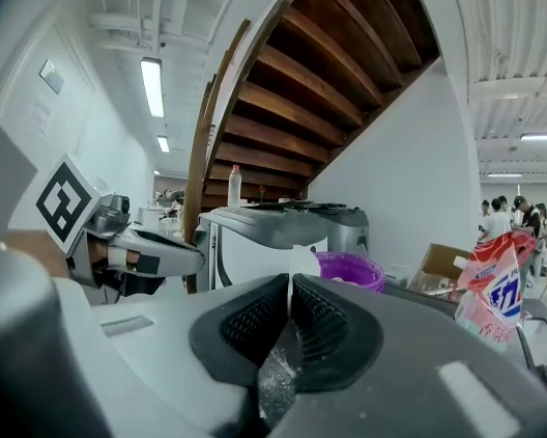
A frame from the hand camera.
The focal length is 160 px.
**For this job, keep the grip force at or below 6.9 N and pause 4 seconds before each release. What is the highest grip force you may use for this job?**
The highest grip force allowed is 6.9 N.

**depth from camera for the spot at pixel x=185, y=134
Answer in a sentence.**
The distance between the lens and the spot at pixel x=185, y=134 is 10.0 ft.

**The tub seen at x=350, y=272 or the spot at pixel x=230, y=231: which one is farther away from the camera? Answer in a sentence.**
As for the tub seen at x=350, y=272 and the spot at pixel x=230, y=231, the farther away is the spot at pixel x=230, y=231.

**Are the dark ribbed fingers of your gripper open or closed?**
They are closed or nearly closed, with their tips close together.

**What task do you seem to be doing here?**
It looks like a laundry-related task, though the exact step isn't clear.

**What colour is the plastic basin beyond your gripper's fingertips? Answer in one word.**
Purple

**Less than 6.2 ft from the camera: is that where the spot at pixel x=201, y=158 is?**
yes

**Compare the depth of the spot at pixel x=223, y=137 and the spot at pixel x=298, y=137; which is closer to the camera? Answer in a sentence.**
Checking the spot at pixel x=223, y=137 against the spot at pixel x=298, y=137, the one with less depth is the spot at pixel x=223, y=137.

